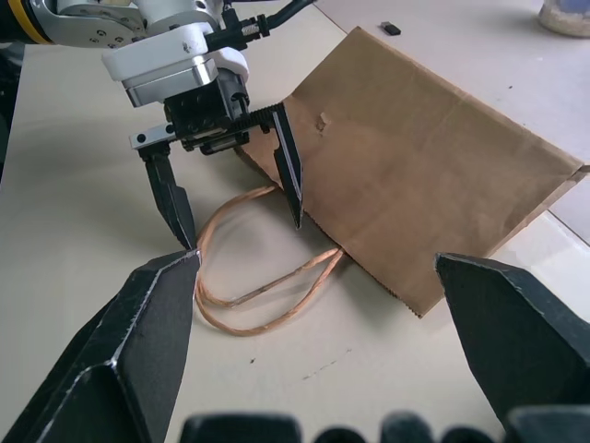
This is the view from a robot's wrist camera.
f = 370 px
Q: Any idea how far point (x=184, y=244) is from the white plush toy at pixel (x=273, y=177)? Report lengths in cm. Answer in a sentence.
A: No white plush toy in view, so I can't say.
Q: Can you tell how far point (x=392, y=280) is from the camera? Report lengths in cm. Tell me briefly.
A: Looks like 22cm.
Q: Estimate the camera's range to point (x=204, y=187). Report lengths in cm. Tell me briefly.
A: 28cm, roughly.
